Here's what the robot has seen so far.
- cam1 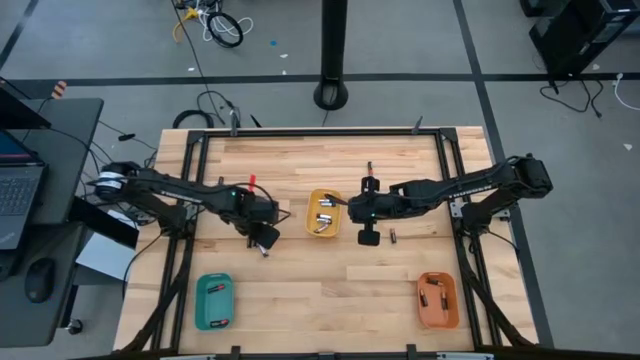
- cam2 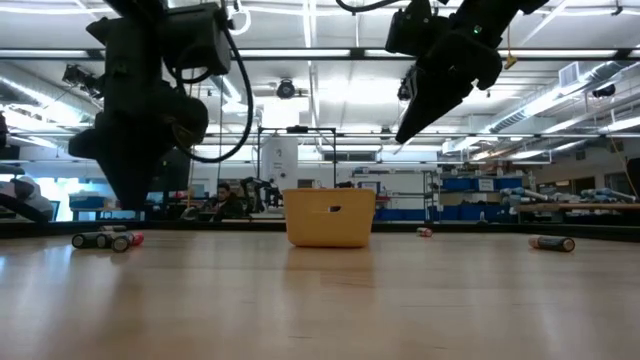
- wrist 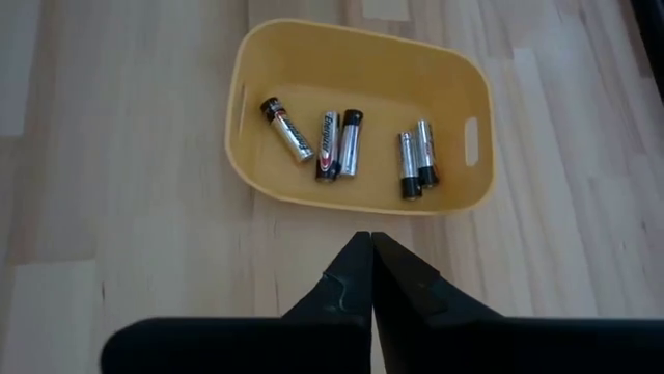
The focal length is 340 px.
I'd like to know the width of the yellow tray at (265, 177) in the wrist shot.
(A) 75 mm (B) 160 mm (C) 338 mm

(B)

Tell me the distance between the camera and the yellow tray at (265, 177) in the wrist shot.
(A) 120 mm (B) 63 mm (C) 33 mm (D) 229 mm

(D)

